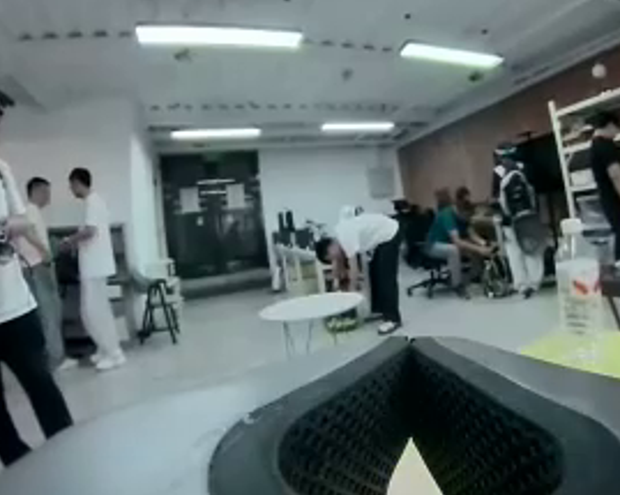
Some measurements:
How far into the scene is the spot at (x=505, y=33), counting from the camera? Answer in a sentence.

That's 2.87 meters.

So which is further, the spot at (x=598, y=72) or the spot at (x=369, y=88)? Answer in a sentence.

The spot at (x=369, y=88), it's more distant.

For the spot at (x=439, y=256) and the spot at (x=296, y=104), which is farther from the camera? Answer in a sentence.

The spot at (x=296, y=104) lies farther out.

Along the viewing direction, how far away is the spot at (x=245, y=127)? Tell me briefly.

4.93 meters.

